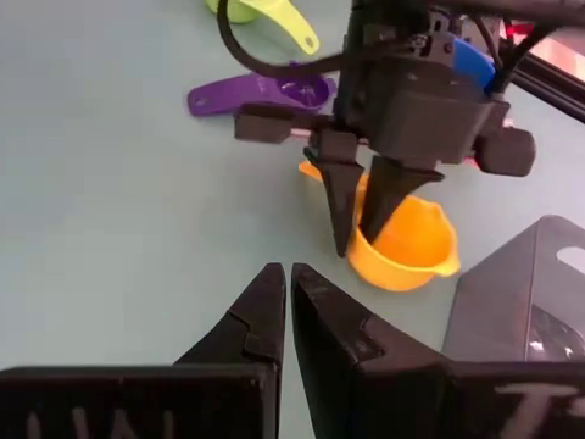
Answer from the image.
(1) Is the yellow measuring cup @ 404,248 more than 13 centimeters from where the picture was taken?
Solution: yes
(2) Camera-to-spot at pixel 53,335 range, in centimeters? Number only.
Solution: 21.6
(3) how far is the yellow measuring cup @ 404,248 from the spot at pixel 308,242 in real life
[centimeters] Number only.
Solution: 7.3
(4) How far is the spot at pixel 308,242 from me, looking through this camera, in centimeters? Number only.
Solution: 30.2
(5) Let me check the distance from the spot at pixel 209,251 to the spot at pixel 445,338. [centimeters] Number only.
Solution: 18.3
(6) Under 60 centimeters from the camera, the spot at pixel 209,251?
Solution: yes
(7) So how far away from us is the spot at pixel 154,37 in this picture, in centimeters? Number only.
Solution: 34.9
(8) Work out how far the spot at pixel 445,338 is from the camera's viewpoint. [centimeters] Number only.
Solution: 30.0
